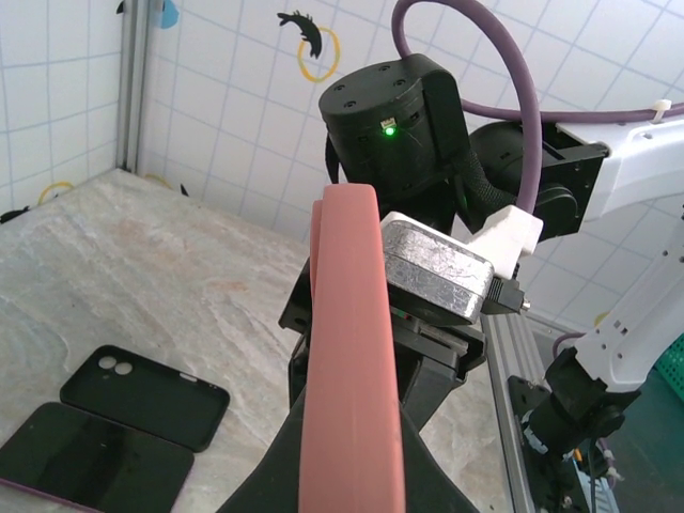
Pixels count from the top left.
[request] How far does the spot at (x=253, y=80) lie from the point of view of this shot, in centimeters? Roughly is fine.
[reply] 70
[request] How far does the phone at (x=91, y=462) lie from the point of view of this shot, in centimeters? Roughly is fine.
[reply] 35
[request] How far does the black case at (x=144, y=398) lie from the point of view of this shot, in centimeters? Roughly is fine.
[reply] 42
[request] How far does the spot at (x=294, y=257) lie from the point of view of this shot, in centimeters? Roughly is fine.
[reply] 71
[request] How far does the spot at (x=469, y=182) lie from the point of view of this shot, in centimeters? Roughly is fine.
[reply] 24
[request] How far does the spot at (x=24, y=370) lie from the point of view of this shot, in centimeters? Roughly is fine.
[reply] 40
